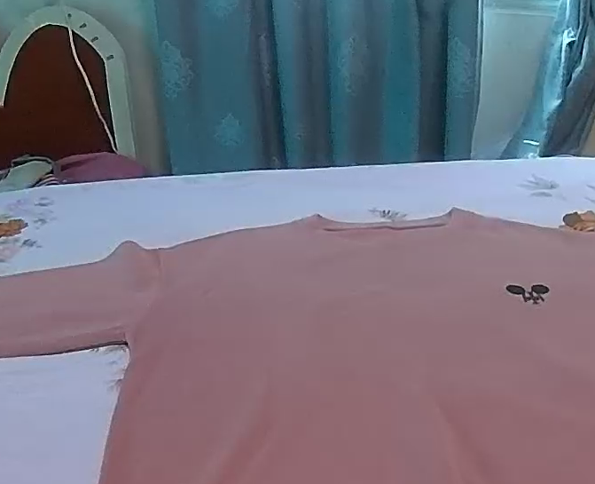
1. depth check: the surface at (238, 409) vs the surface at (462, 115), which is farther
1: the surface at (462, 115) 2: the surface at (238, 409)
1
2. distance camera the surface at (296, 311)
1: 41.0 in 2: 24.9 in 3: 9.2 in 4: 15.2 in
2
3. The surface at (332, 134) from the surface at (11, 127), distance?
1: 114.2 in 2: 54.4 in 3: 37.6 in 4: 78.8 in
3
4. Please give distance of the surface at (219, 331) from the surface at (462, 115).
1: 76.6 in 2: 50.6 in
2
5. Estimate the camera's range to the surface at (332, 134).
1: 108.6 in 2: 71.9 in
2
